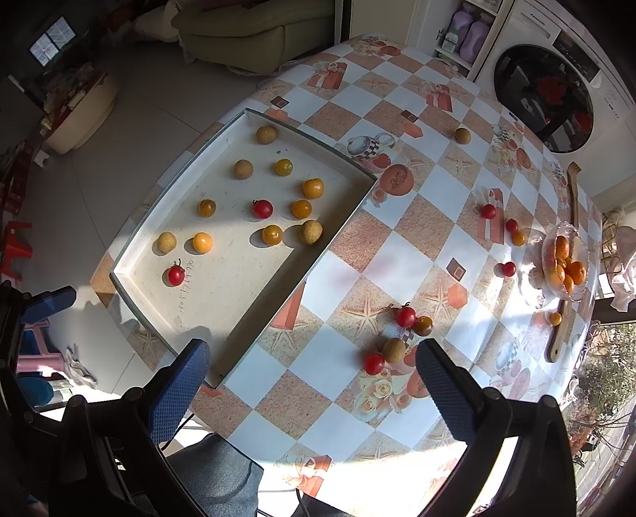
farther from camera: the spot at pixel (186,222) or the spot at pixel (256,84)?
The spot at pixel (256,84)
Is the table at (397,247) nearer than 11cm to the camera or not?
Nope
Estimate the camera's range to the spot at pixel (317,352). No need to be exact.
Approx. 25cm
